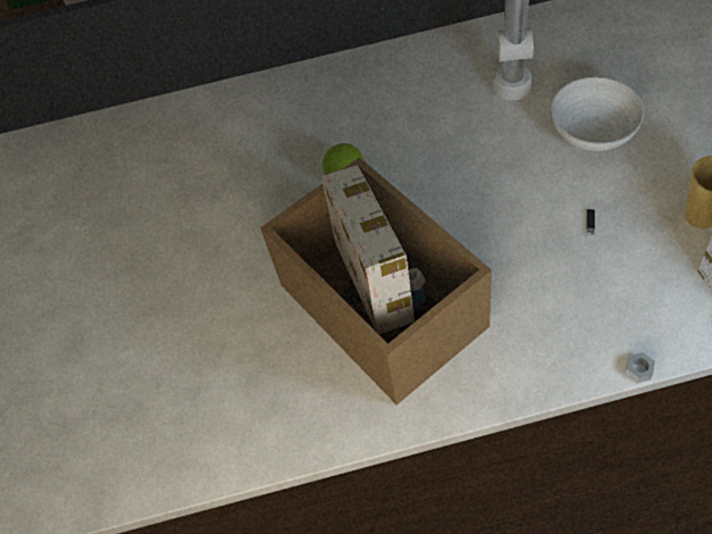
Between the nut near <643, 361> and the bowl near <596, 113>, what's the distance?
1.7 ft

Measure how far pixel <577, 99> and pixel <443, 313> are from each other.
2.0 ft

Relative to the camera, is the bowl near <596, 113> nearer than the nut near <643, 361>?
No

